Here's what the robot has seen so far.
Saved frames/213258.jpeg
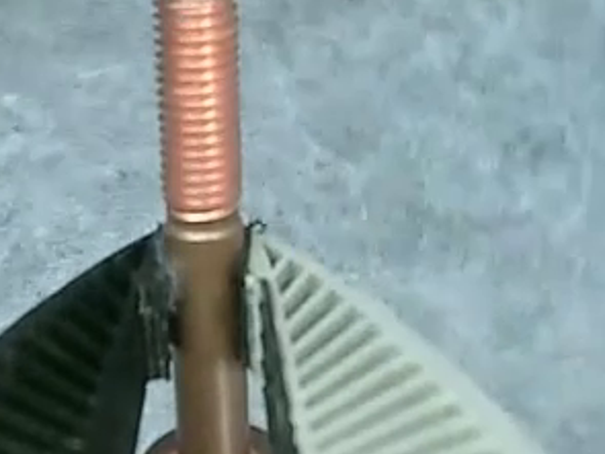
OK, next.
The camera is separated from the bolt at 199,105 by 114 millimeters.
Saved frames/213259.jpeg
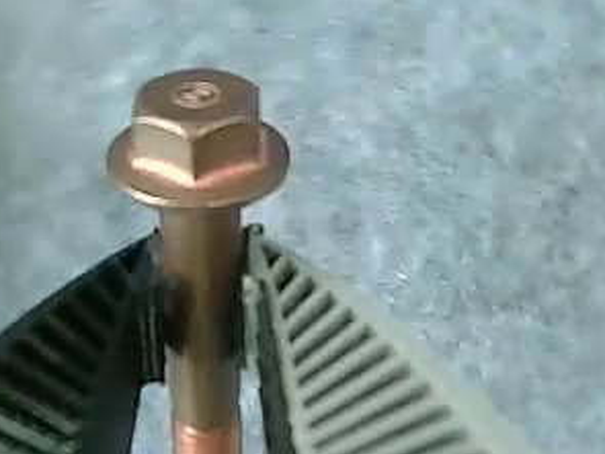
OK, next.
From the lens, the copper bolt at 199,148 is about 103 millimeters away.
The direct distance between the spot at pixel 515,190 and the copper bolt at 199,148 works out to 78 millimeters.
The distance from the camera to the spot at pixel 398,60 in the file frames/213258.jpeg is 187 millimeters.
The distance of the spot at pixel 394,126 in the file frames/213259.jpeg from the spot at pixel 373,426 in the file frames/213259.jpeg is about 78 millimeters.
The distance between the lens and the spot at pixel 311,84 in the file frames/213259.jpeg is 162 millimeters.
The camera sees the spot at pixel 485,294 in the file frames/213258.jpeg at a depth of 214 millimeters.
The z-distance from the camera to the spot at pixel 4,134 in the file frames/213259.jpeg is 176 millimeters.
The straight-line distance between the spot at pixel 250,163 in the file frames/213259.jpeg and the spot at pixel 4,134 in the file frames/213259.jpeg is 87 millimeters.
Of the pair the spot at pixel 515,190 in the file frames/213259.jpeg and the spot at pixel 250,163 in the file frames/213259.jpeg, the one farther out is the spot at pixel 515,190 in the file frames/213259.jpeg.
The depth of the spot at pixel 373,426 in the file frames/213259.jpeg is 95 millimeters.
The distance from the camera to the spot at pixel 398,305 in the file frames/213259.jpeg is 177 millimeters.
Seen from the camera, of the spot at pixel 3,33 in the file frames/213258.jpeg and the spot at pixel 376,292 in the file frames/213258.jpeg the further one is the spot at pixel 376,292 in the file frames/213258.jpeg.
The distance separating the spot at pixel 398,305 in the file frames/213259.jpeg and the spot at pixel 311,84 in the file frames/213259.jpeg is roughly 45 millimeters.
